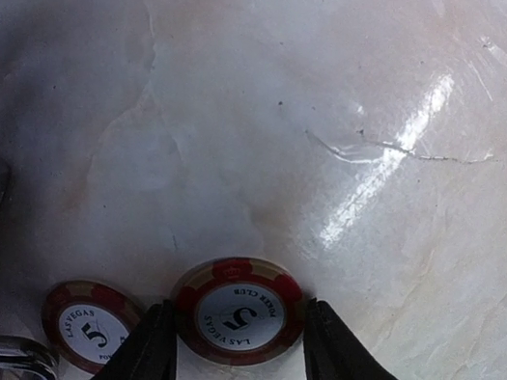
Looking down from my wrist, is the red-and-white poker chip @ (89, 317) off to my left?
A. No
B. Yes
B. Yes
